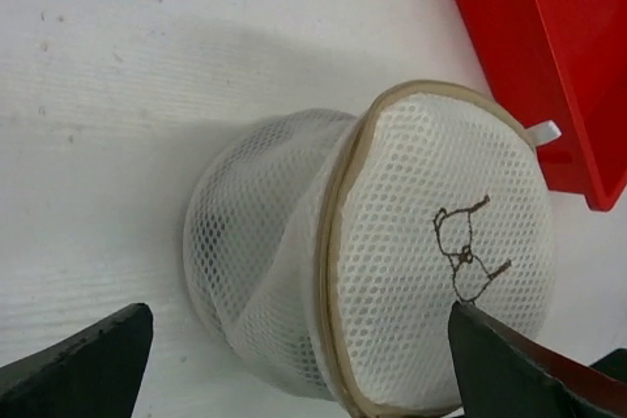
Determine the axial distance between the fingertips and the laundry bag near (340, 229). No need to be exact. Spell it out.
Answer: Five centimetres.
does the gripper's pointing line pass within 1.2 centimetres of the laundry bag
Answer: No.
